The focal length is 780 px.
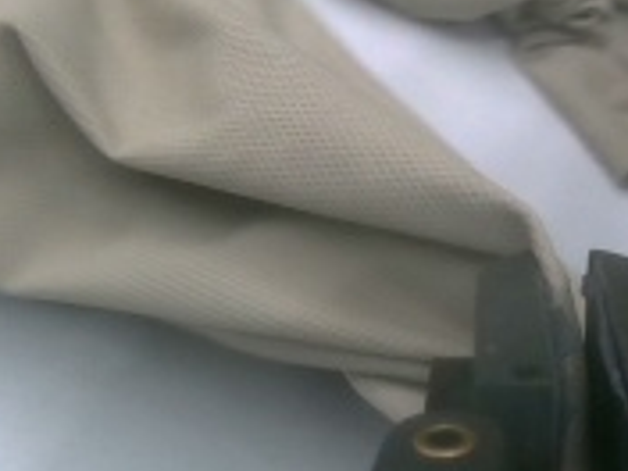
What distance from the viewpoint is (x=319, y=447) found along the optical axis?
162 millimetres

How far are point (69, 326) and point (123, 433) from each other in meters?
0.025

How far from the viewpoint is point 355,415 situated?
168 mm

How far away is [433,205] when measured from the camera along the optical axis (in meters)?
0.116

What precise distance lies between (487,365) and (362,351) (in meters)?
0.049

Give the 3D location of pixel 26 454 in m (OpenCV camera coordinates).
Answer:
(-0.051, 0.040, 0.153)

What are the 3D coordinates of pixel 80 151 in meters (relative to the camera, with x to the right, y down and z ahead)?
(-0.042, -0.015, 0.159)

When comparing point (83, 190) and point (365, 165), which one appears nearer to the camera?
point (365, 165)

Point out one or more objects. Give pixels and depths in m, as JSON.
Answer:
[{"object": "fabric", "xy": [176, 165], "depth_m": 0.136}]

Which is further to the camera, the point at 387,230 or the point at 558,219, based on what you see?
the point at 558,219

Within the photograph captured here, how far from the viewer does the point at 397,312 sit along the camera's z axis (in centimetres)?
12.7

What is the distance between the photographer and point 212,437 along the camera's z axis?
160 millimetres

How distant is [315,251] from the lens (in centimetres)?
13.5

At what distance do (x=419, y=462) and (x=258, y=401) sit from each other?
0.104 meters

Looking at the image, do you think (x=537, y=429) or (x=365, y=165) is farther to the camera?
(x=365, y=165)

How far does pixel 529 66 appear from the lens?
9.72 inches

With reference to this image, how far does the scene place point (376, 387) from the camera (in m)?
0.138

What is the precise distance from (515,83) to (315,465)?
0.468 ft
